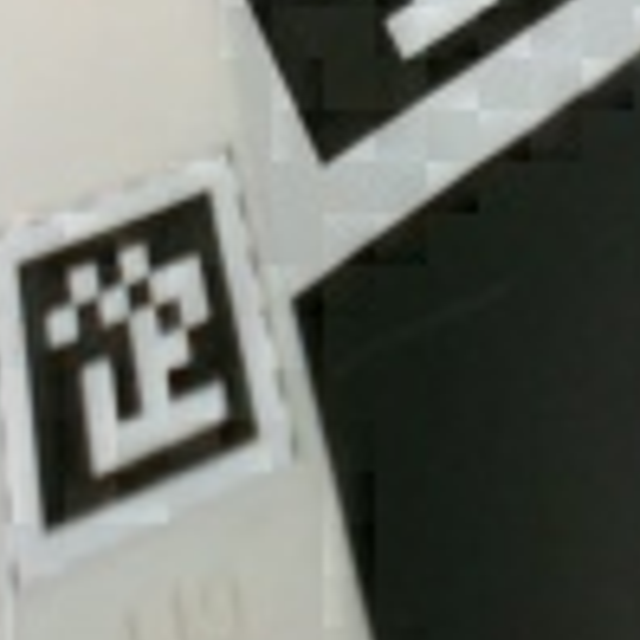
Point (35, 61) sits eleven centimetres from the camera.
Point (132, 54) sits eleven centimetres from the camera.
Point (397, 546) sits twelve centimetres from the camera.
